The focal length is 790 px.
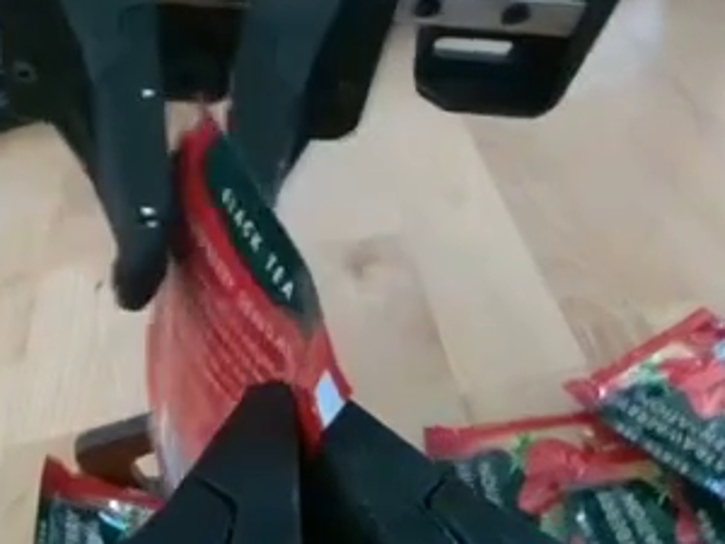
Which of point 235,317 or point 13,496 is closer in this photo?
point 235,317

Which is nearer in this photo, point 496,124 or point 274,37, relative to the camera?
point 274,37

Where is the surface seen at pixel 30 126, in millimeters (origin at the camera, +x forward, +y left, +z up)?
(509, 229, 101)

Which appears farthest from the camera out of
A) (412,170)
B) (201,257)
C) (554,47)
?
(412,170)

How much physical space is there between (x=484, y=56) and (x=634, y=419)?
132 mm

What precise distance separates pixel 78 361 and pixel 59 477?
0.436ft

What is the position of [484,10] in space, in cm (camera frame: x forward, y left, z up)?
(17.7, -2.6, 5.7)

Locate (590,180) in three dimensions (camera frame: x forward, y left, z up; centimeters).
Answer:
(37.7, -10.0, 4.1)

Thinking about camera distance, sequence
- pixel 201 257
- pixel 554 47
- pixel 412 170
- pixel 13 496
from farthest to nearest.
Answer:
pixel 412 170
pixel 13 496
pixel 554 47
pixel 201 257

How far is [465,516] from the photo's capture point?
7.0cm

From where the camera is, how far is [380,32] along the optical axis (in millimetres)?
159

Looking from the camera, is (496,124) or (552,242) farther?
(496,124)

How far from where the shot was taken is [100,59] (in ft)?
0.41

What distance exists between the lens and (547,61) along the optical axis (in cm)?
19.3

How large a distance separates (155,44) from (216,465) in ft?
0.26

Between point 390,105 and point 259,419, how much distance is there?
37.6 cm

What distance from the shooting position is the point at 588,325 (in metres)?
0.32

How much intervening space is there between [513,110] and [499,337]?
134 millimetres

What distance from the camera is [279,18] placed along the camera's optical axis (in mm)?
140

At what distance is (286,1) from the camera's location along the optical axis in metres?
0.14

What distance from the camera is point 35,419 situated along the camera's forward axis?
318mm

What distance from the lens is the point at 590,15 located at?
0.18 meters

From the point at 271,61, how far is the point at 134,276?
1.86 inches
